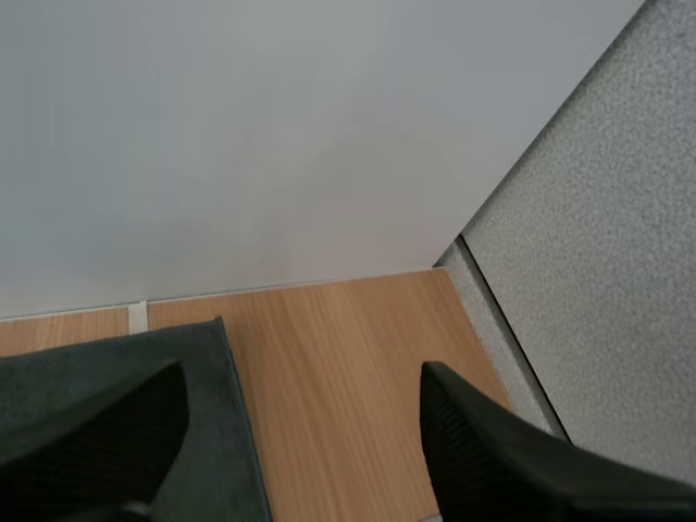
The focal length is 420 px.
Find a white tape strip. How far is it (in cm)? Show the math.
Position in the image: (136, 310)
Endpoints: (136, 304), (139, 332)
Apparent span = sqrt((139 - 136)^2 + (332 - 304)^2) = 28 px
True span: about 1.9 cm
Depth = focal length * true span / apparent span = 420 * 1.9 / 28 = 28.5 cm
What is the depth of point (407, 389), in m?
0.321
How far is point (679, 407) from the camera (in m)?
0.244
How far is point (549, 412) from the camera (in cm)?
32.6
